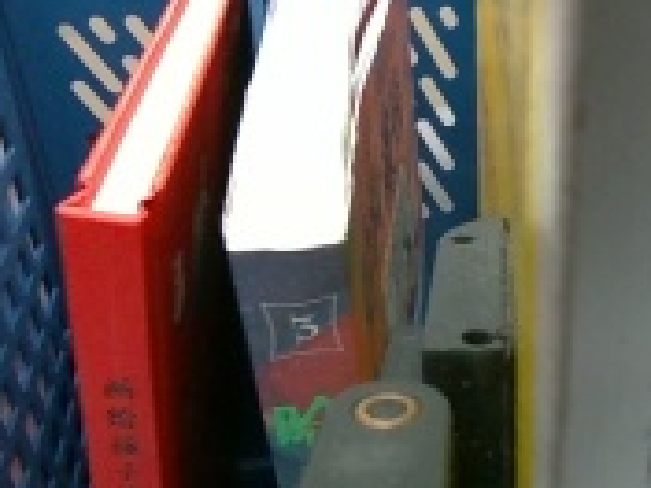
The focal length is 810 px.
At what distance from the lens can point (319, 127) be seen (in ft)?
0.467

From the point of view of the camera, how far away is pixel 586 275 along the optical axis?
4.1 cm

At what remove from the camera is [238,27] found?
21.1 centimetres

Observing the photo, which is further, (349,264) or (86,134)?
(86,134)

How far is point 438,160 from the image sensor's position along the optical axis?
0.309 m

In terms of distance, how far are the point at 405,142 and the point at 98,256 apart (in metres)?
0.148

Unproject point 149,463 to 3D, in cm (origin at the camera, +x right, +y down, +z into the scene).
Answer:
(-2.7, 3.5, 13.9)

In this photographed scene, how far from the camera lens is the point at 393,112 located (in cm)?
22.1

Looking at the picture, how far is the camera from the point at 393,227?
0.210m

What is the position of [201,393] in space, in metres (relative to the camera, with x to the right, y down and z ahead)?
(-0.024, 0.031, 0.174)

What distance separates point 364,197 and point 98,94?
0.174 metres

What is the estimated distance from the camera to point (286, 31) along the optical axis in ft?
0.612

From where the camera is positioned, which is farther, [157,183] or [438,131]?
[438,131]

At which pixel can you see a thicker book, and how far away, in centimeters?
(319,201), 12.1 centimeters

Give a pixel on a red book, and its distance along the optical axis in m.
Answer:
(138,242), 0.116 m

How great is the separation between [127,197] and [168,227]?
11 mm

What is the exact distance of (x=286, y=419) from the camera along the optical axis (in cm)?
12.3

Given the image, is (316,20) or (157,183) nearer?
(157,183)

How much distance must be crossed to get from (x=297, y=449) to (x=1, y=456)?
0.153 m
